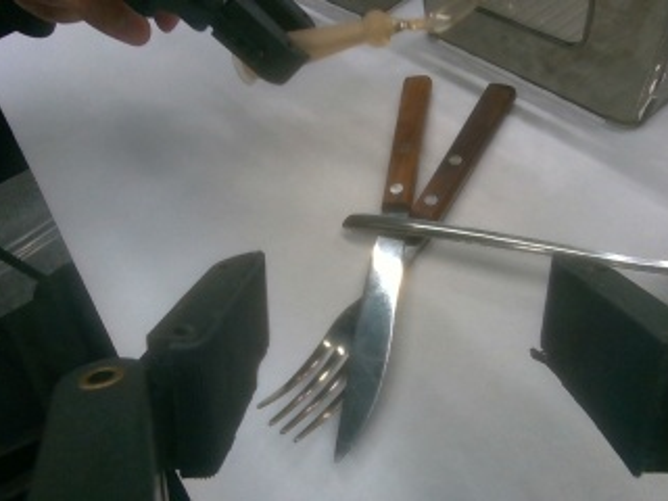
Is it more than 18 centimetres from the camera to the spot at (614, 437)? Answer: Nope.
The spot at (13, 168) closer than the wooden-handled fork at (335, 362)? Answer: Nope.
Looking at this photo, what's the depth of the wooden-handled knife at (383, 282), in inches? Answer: 7.3 inches.
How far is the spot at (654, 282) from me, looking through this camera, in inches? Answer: 6.5 inches.
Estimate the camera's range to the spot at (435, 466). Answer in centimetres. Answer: 15.0 centimetres.
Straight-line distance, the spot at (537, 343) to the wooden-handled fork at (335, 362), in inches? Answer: 3.0 inches.
